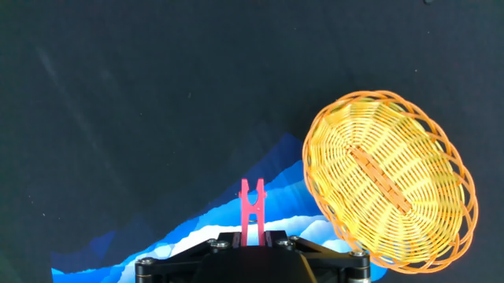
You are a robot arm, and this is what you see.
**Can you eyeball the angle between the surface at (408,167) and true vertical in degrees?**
82

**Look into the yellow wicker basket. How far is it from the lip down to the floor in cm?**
3.6

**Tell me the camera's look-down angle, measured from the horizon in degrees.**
79

